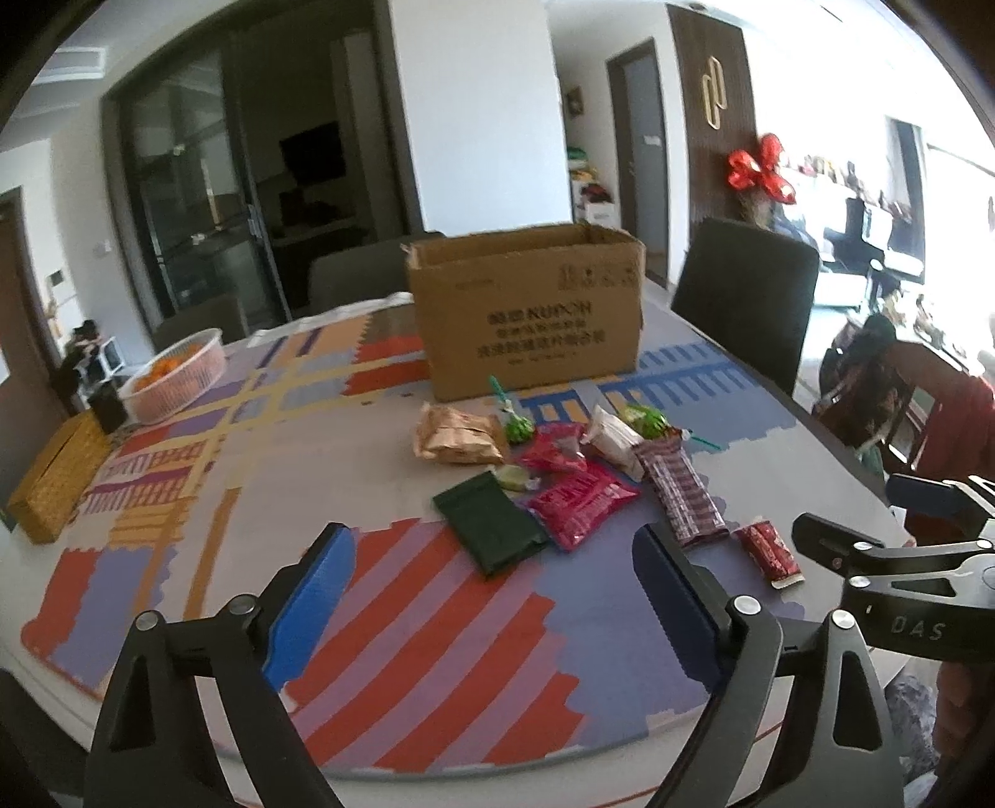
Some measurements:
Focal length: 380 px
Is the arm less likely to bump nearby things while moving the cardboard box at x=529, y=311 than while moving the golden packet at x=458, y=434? No.
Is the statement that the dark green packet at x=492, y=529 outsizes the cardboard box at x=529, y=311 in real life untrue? Yes.
